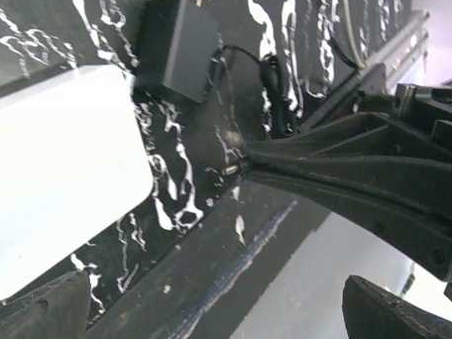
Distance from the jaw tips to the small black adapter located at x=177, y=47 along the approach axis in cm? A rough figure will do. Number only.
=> 14
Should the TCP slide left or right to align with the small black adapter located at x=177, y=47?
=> left
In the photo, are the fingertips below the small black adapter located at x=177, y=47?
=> yes
